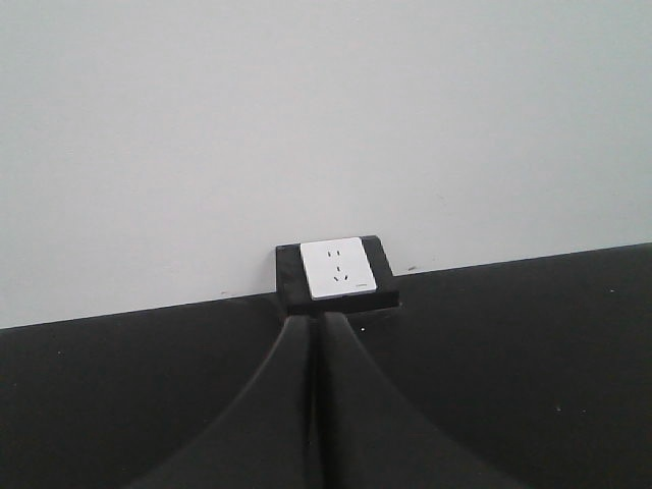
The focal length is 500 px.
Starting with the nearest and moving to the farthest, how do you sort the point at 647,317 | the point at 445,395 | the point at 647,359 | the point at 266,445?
the point at 266,445 < the point at 445,395 < the point at 647,359 < the point at 647,317

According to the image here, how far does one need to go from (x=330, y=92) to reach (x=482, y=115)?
0.217m

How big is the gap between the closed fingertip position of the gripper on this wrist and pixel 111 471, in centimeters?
37.0

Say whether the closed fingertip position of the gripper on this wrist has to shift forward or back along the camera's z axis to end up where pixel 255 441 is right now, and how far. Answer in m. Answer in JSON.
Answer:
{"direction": "back", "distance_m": 0.053}

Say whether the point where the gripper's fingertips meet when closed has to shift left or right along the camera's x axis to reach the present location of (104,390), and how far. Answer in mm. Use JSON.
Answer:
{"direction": "left", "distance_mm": 212}

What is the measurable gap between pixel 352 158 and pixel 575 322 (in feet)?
1.099

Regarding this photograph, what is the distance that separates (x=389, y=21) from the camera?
610 millimetres

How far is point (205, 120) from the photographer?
0.607m

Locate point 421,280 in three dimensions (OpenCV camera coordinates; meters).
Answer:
(0.151, 0.083, 0.717)

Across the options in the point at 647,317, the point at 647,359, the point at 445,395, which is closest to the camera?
the point at 445,395

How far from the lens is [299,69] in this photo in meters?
0.608

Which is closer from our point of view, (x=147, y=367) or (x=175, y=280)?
(x=147, y=367)

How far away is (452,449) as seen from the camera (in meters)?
0.066

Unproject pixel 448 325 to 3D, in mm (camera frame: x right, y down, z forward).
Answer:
(159, 122, 600)

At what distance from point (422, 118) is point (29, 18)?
1.549ft

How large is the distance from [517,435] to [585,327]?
21.9cm

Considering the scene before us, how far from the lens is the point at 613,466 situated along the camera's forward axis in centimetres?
38.9

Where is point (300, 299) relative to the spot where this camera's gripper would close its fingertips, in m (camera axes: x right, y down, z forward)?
(-0.020, 0.064, 0.499)

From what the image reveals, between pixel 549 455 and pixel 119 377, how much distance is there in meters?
0.410

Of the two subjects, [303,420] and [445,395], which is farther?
[445,395]

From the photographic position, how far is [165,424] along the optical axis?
0.455m

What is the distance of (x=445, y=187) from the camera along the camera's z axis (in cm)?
71.2

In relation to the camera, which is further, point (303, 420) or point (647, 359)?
point (647, 359)

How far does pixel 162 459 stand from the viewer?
414 mm

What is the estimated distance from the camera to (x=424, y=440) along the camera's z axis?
0.223 ft

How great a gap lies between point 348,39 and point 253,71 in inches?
4.83

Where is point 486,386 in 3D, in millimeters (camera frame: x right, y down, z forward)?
(165, 159, 488)
